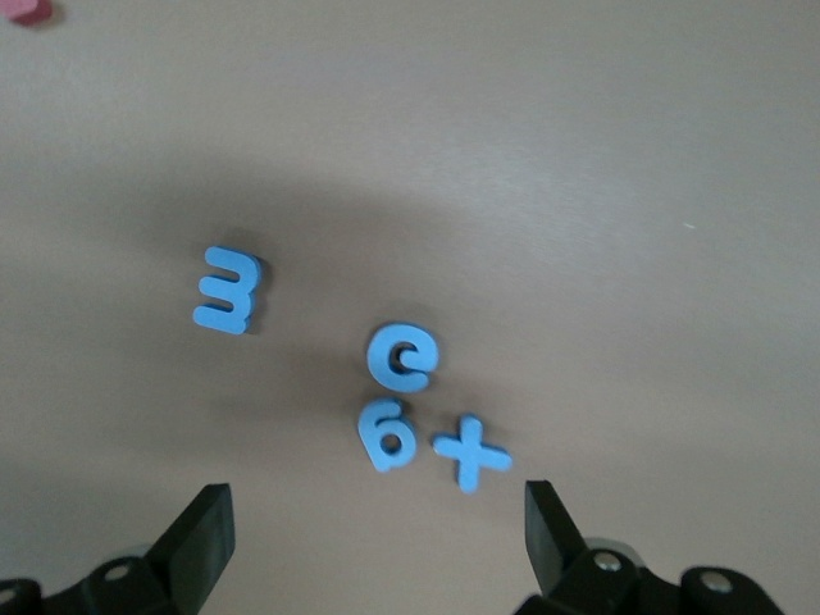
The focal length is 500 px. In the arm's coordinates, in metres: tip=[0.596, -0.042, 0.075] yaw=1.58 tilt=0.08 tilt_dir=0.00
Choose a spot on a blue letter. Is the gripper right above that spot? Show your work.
Blue letter: pixel (235, 291)
Spot straight below the gripper: (388, 407)
Gap right in the image ~ -0.067 m
Gap up in the image ~ 0.057 m
Image right, in the arm's axes = (cos(yaw), sin(yaw)) = (cos(1.58), sin(1.58)) = (-0.009, 1.000)
Image up, in the arm's axes = (-sin(yaw), cos(yaw)) = (-1.000, -0.009)
Move = gap right * image right + gap up * image up = -0.067 * (-0.009, 1.000) + 0.057 * (-1.000, -0.009) = (-0.056, -0.068) m
New position = tip + move = (0.596, -0.042) + (-0.056, -0.068) = (0.540, -0.110) m
Distance to move = sqrt((-0.056)**2 + (-0.068)**2) = 0.088 m
Lined up (within 0.02 m)? 0.088 >= 0.02, so no
